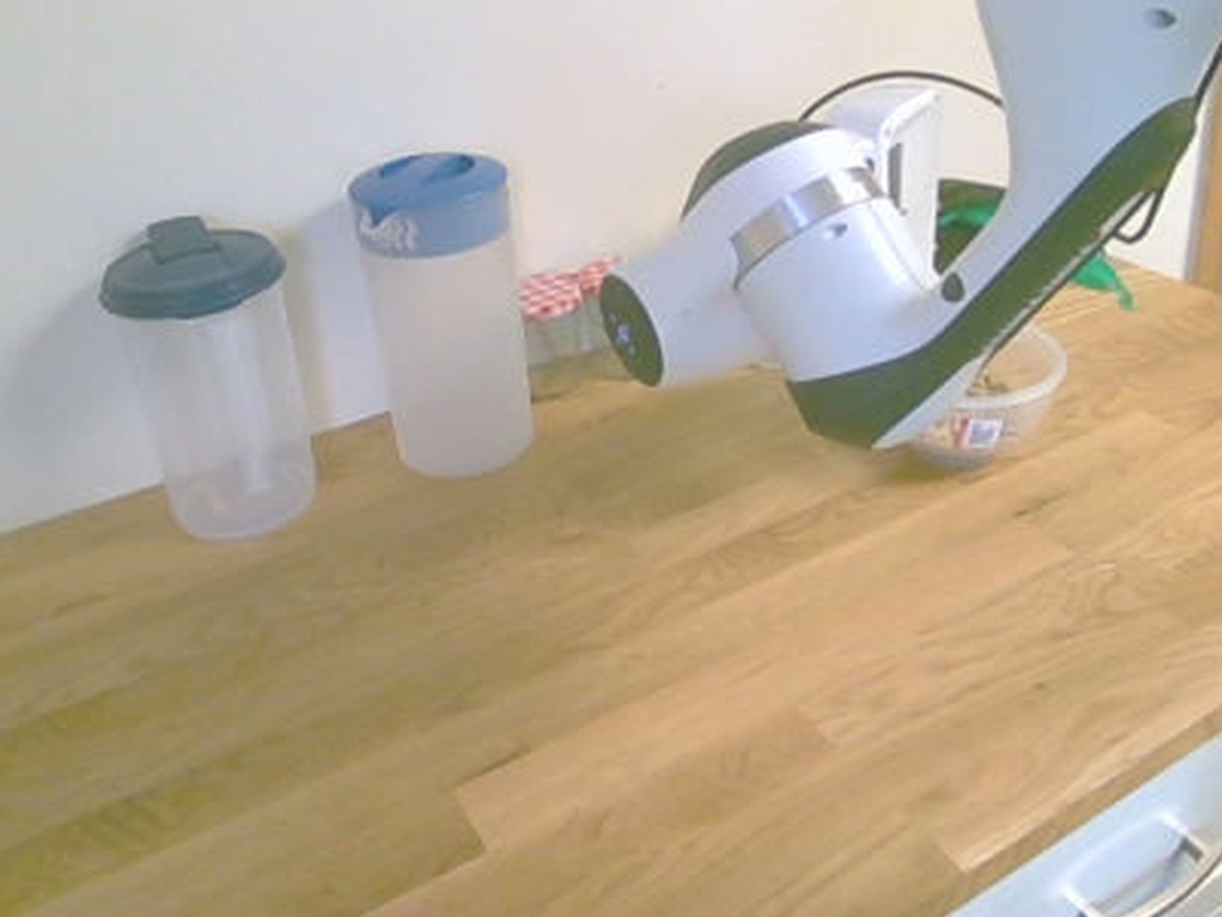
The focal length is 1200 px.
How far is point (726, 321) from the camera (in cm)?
67.3
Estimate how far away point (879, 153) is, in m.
0.738
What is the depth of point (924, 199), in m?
0.796
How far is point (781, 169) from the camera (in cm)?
61.7
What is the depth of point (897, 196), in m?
0.777
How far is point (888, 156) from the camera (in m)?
0.763
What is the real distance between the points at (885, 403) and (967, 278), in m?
0.080
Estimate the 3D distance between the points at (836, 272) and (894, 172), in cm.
19.2
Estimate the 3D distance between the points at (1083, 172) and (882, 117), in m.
0.260
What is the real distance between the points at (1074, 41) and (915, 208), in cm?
33.4
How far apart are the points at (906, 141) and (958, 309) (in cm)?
23.6
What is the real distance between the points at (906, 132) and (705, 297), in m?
0.205
